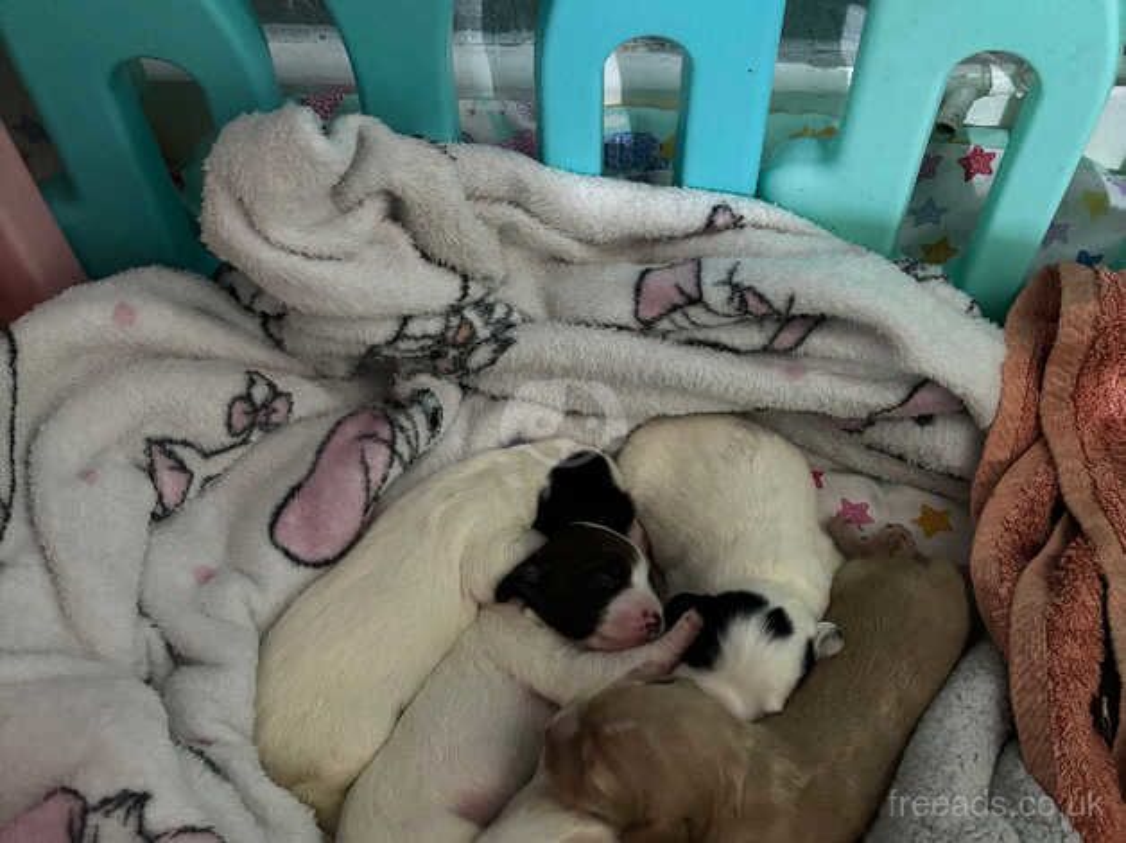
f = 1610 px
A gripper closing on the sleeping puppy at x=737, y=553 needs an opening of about 9.4 cm.
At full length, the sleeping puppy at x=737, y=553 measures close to 18.0 cm.
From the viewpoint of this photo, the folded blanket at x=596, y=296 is 98.0 cm away.
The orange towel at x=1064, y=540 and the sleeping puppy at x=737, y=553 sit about 18.7 cm from each other.
